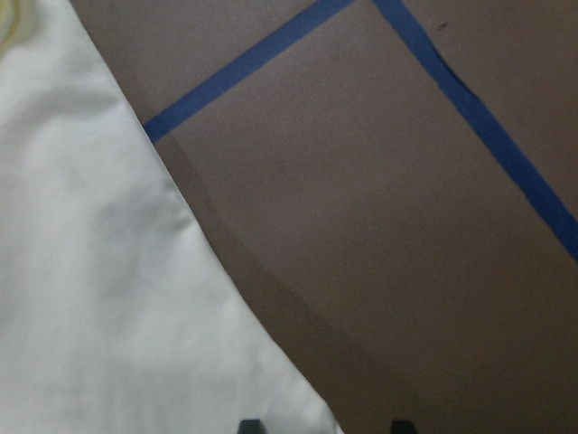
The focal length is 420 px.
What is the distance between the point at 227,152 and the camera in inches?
7.21

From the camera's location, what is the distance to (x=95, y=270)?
0.584ft

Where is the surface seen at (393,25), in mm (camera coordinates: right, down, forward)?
(44, -81, 179)

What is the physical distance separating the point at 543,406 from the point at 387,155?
0.366 feet

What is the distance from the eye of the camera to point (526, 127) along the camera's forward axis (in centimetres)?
16.7

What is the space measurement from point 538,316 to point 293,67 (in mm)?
142

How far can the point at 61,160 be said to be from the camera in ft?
0.610

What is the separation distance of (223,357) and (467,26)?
0.169 metres

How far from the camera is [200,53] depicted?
190 millimetres

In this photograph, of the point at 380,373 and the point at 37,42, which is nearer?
the point at 380,373

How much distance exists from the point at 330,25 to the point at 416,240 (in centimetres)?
10.0

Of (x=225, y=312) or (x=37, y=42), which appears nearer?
(x=225, y=312)

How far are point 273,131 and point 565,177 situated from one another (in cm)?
11.9

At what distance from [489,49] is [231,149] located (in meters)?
0.116

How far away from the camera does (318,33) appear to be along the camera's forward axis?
18.4 centimetres

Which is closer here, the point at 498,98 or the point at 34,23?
the point at 498,98

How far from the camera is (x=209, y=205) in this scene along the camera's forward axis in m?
0.182

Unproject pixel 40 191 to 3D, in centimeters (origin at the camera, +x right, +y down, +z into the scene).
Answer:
(-11.1, -1.1, 18.5)

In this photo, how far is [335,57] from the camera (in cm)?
18.1

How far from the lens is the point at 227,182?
0.182 metres

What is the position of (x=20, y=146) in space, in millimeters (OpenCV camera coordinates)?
(-123, -32, 190)
